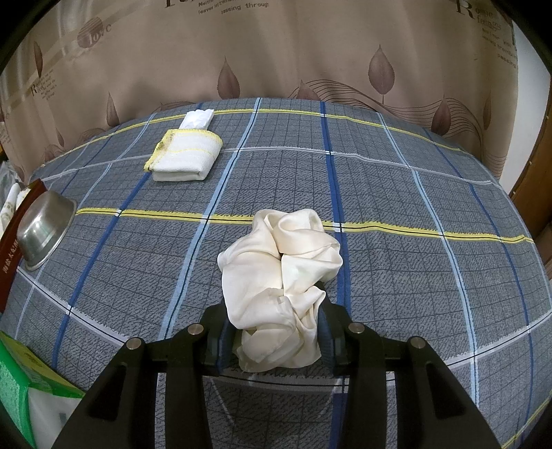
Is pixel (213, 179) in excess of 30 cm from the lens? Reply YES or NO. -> NO
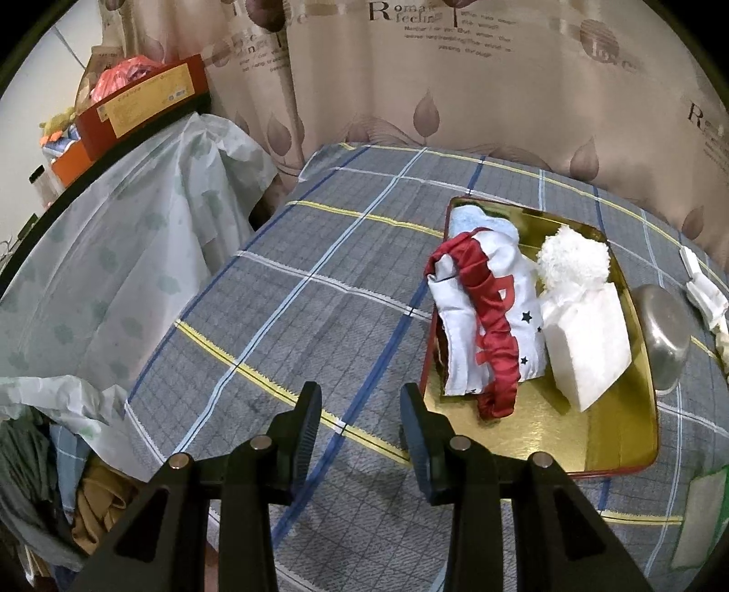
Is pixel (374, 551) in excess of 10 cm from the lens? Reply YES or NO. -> YES
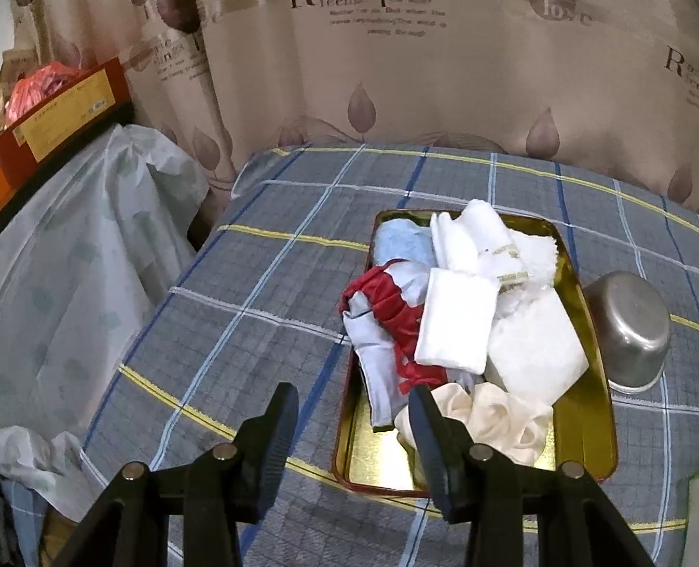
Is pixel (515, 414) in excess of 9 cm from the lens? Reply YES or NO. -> YES
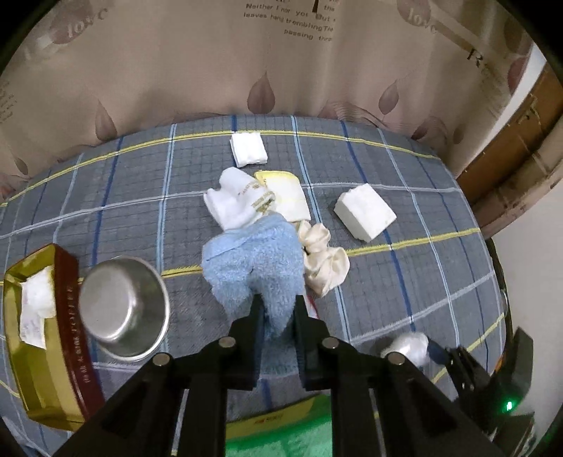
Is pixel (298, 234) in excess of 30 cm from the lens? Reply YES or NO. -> NO
